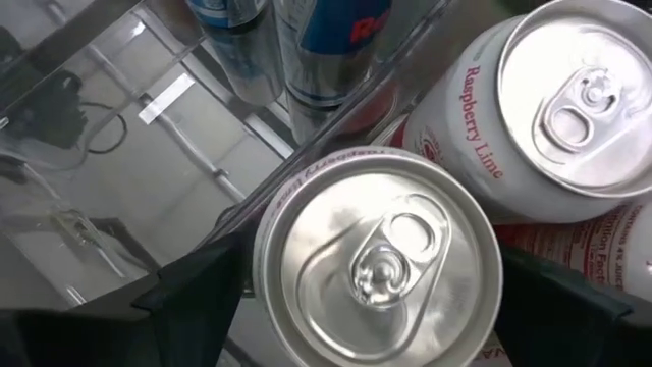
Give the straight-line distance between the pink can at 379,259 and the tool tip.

3.3 centimetres

